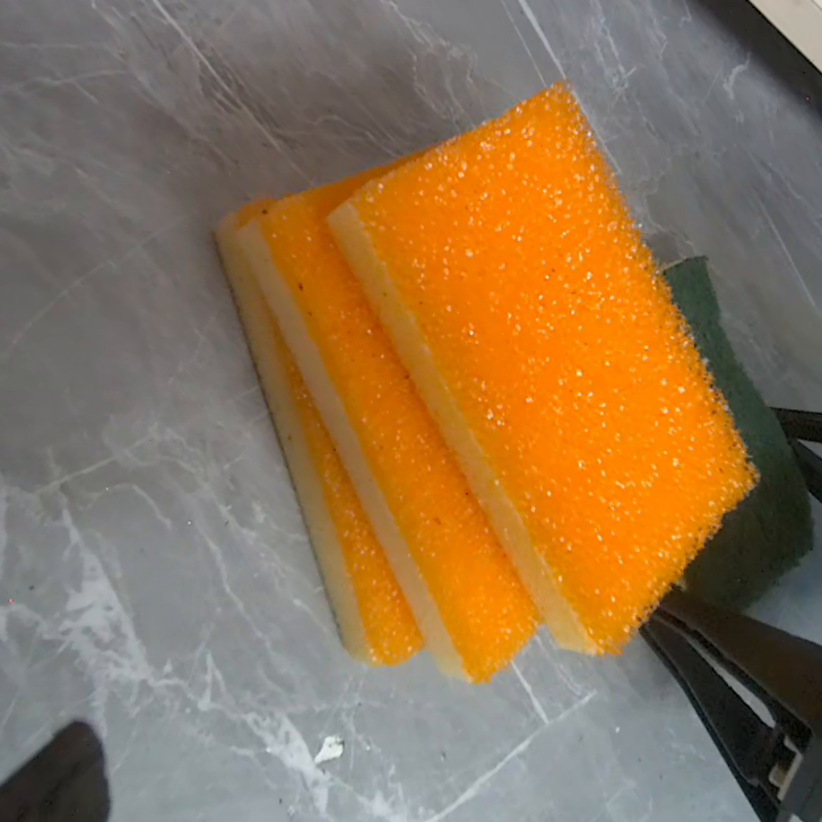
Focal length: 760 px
1. Next: overall length of the orange-topped sponge at pixel (493,247). [centimetres] Roughly is fine.
11 centimetres
2. What depth does the camera see the orange sponge at pixel (380,633) at in centimetres? Roughly is fine.
19 centimetres
3. Tell me the distance between the orange-topped sponge at pixel (493,247) and the orange sponge at pixel (380,633). [centimetres] Roughly is fine.
10 centimetres
4. what is distance of the orange-topped sponge at pixel (493,247) to the camera
[centimetres] Roughly is fine.
18 centimetres
